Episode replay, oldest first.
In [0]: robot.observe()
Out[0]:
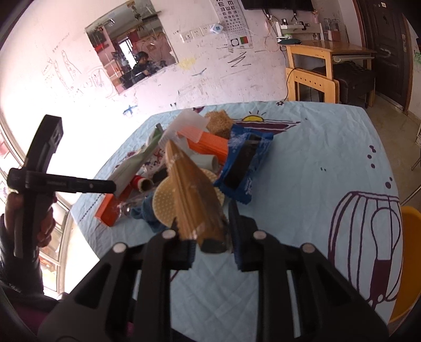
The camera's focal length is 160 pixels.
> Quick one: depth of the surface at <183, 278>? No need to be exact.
~13 cm
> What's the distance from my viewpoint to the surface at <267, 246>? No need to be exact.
~7 cm
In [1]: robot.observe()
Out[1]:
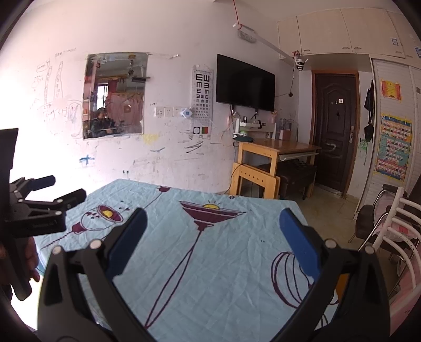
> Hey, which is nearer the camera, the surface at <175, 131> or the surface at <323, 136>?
The surface at <175, 131>
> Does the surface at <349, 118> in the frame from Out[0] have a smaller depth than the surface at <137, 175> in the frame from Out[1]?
Yep
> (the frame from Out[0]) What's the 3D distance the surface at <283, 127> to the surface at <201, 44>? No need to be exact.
~129 cm
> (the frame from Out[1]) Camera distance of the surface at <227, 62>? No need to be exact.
~151 cm
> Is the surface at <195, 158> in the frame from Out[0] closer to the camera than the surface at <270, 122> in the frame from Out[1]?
Yep
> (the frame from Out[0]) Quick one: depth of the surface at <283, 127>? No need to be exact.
~24 cm
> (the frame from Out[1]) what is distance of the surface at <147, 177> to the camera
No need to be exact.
~147 cm
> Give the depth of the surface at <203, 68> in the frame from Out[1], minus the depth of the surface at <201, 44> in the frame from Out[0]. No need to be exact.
38 cm
